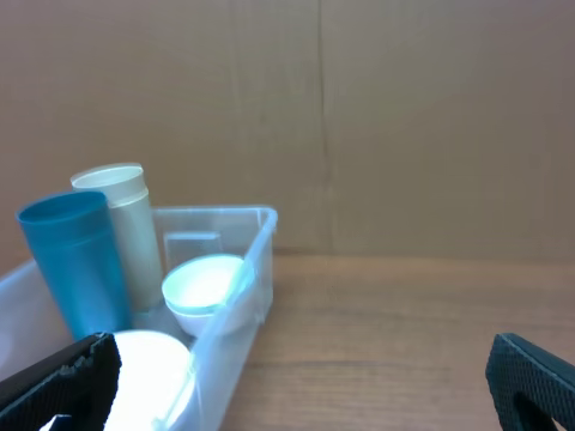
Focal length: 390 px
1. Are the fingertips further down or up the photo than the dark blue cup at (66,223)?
down
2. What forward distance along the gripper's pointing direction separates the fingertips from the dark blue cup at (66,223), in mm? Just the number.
291
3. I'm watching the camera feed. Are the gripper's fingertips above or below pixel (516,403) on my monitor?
above
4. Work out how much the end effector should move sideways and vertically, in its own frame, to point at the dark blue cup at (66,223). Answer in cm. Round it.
25 left, 11 down
